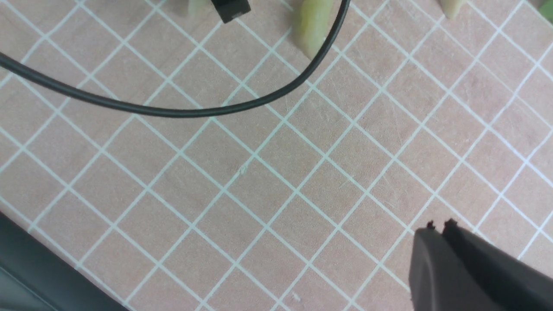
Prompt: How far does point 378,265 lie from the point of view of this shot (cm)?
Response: About 34.0 cm.

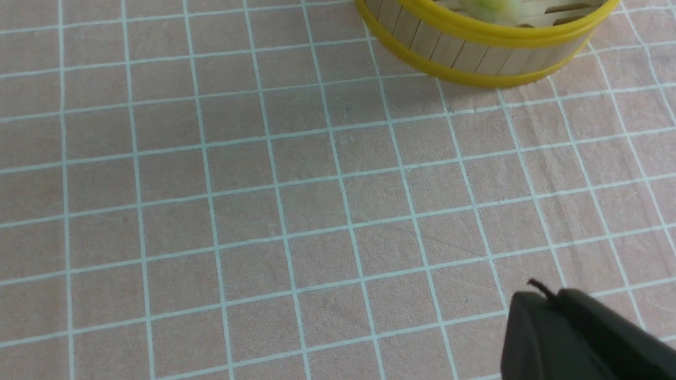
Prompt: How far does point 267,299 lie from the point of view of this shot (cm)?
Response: About 37.7 cm.

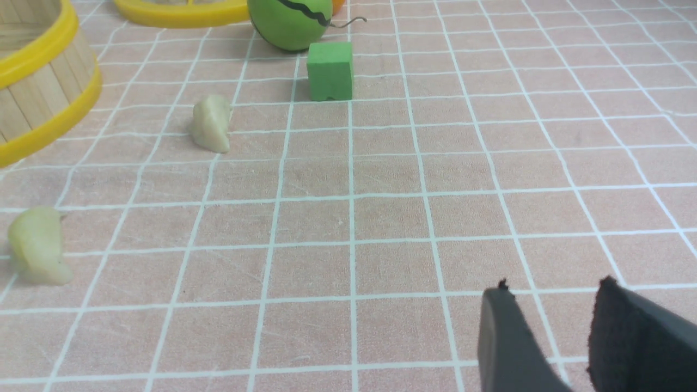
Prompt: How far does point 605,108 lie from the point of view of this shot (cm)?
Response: About 38.1 cm.

